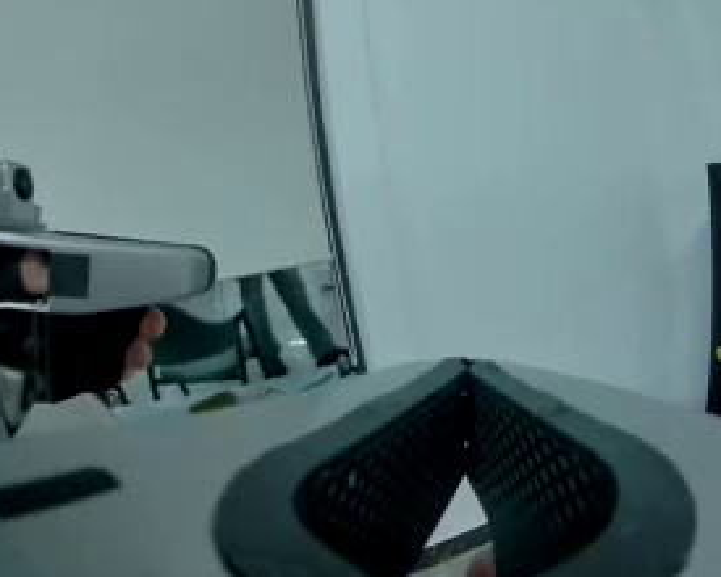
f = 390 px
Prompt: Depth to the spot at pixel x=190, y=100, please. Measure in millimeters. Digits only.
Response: 902

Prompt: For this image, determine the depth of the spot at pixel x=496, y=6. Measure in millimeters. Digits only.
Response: 762

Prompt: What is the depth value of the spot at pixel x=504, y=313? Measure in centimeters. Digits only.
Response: 96.7

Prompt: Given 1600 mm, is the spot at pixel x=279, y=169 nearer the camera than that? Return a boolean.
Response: True

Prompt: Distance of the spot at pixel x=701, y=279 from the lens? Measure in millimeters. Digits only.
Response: 944

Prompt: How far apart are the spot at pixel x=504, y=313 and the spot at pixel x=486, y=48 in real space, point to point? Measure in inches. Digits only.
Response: 26.3

